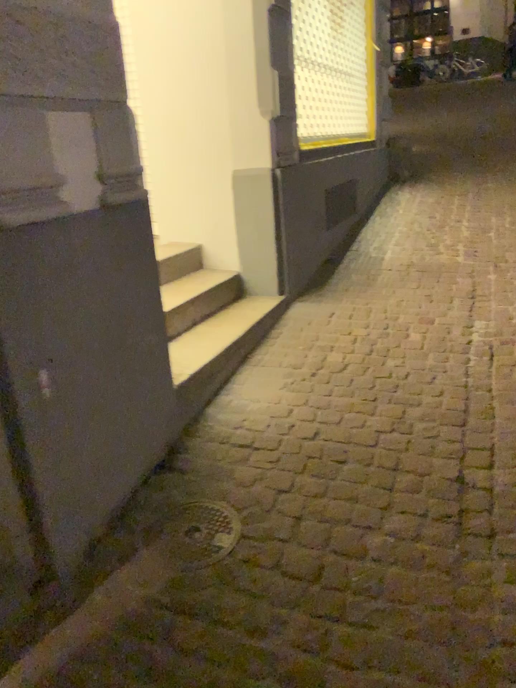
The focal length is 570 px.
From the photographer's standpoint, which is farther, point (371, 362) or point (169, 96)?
point (169, 96)

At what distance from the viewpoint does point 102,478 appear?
1.79 metres

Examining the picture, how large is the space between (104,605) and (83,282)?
90 cm

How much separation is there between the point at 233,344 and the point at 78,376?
1.22 m

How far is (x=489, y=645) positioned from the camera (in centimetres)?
138

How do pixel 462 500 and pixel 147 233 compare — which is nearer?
pixel 462 500

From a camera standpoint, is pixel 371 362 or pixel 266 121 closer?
pixel 371 362

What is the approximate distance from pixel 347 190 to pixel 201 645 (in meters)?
3.86

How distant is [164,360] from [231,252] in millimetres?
1522

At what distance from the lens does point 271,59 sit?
3131mm

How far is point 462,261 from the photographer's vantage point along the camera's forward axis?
13.0ft

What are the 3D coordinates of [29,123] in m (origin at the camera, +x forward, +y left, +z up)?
(1.40, 0.56, 0.52)

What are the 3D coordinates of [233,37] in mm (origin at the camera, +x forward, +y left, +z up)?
(3096, 125, 1627)

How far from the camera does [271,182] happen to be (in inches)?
129

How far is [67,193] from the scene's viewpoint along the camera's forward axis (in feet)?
5.10

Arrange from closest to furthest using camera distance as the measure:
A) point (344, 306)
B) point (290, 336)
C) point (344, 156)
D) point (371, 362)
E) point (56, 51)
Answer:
1. point (56, 51)
2. point (371, 362)
3. point (290, 336)
4. point (344, 306)
5. point (344, 156)

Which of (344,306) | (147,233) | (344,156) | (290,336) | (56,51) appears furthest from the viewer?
(344,156)

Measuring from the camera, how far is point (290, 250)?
347 centimetres

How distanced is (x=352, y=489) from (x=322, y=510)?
0.15 m

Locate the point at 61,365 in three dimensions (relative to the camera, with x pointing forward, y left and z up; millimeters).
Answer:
(1591, 546, -81)

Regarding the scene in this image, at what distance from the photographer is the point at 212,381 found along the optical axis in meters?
2.56

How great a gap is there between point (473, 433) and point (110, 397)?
4.44 feet

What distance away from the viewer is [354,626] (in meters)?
1.44
